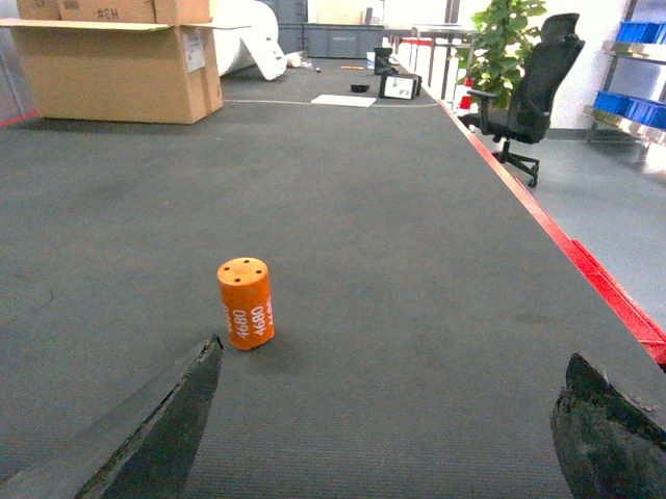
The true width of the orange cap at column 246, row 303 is 0.043 m.
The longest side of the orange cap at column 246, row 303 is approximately 0.087 m.
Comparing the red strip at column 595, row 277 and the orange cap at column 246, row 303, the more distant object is the red strip.
